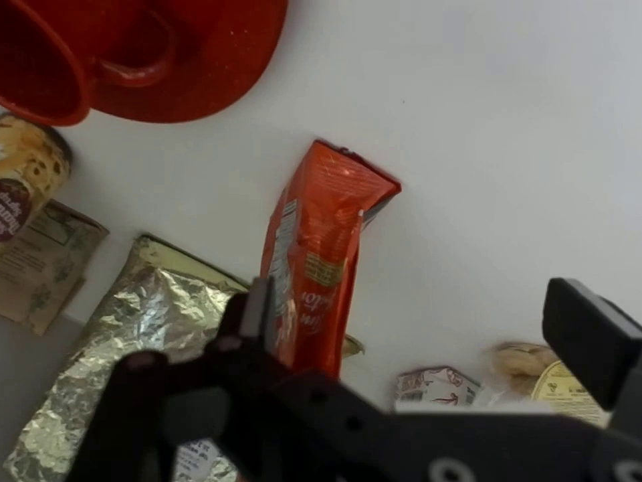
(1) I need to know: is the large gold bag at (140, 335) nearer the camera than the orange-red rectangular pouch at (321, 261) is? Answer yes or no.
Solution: No
